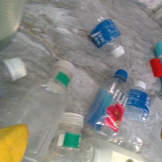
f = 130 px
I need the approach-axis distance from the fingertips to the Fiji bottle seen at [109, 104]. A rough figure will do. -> Estimated 5 in.
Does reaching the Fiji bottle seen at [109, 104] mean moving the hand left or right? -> Easy: right.
